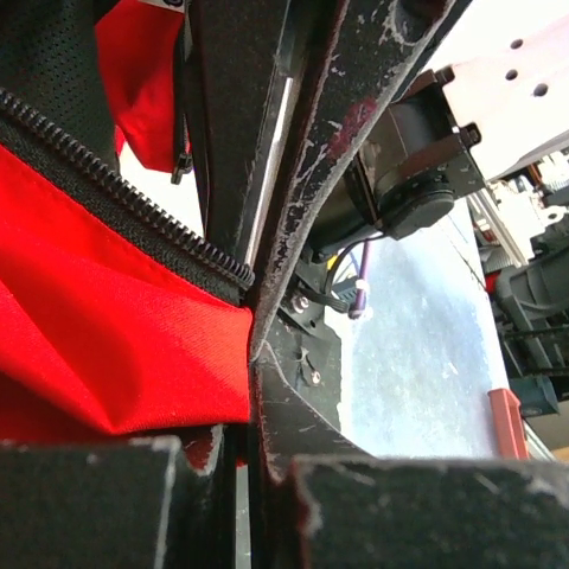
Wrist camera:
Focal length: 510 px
so is the dark zipper teeth @ x=89, y=166 left of the tool tip or what
(Y/N)
Y

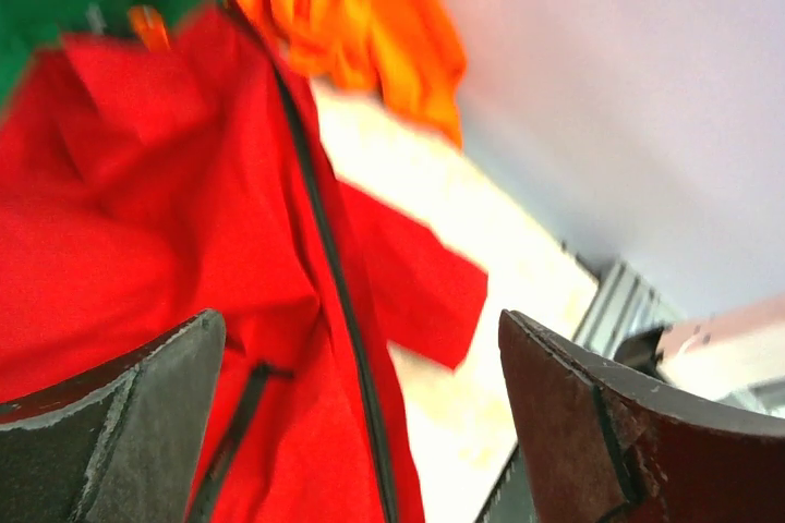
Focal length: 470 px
so is the slanted pocket zip @ x=234, y=425 left of the tool tip or what
(Y/N)
Y

